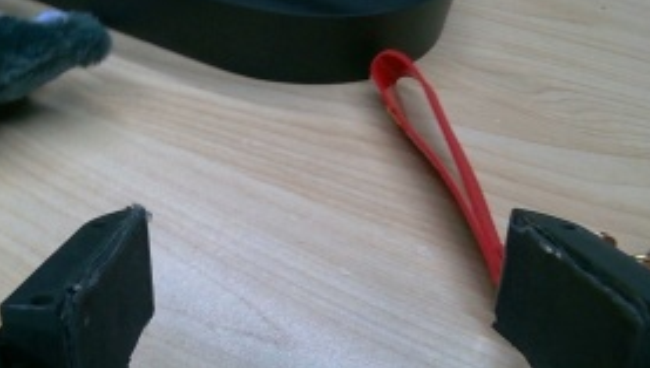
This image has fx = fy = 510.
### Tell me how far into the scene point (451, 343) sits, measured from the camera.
Point (451, 343) appears at a camera distance of 139 mm.

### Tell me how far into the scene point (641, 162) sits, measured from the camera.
Point (641, 162) appears at a camera distance of 205 mm.

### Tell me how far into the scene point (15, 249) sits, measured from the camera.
Point (15, 249) appears at a camera distance of 139 mm.

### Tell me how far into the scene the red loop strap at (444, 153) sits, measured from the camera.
The red loop strap at (444, 153) appears at a camera distance of 192 mm.

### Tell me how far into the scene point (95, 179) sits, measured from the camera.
Point (95, 179) appears at a camera distance of 161 mm.

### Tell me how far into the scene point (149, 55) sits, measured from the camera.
Point (149, 55) appears at a camera distance of 210 mm.

